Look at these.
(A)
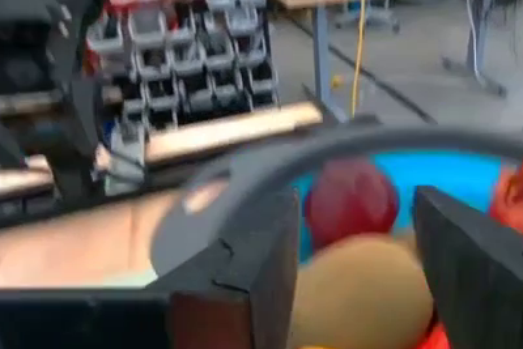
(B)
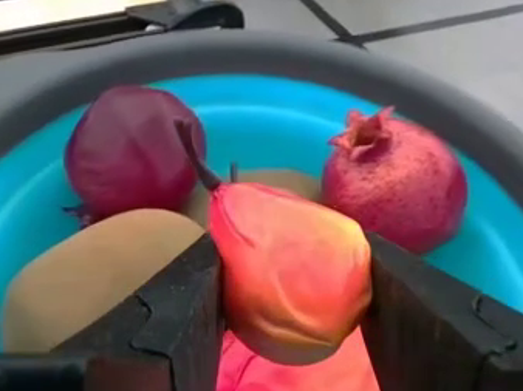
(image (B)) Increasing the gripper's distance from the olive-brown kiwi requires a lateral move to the right.
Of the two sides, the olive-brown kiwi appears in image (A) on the right.
